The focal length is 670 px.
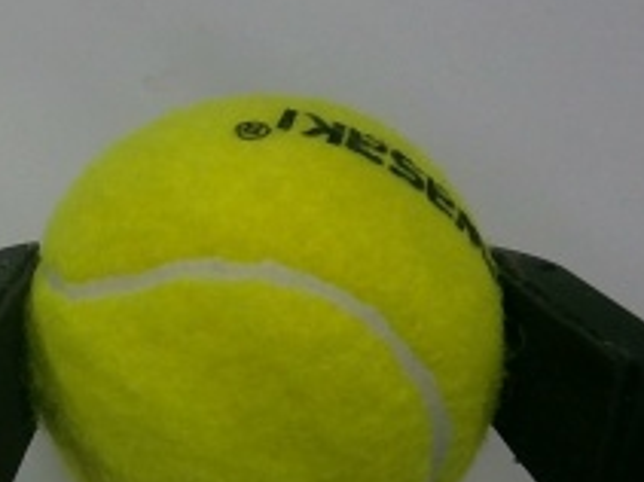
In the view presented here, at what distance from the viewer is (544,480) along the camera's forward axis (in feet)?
0.285

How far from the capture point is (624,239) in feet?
0.549

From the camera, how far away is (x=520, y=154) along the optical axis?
172 millimetres

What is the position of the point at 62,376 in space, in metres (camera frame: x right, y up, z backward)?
(-0.031, -0.016, -0.075)

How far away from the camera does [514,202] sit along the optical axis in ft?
0.546

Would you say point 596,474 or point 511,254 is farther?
point 511,254

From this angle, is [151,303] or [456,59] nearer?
[151,303]

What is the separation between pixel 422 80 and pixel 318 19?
3.2cm

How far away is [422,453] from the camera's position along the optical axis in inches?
3.04

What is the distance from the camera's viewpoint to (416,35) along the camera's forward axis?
0.183 meters

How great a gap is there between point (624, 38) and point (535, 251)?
71 millimetres

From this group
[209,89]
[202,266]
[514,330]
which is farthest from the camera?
[209,89]

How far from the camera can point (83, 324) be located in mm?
72

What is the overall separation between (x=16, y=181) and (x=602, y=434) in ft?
0.419

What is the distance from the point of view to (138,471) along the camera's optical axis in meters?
0.073

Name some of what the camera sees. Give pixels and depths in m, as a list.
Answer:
- tennis ball [264,343]: 0.069 m

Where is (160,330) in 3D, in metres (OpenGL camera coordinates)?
(-0.017, -0.010, -0.069)

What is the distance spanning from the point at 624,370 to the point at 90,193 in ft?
0.203
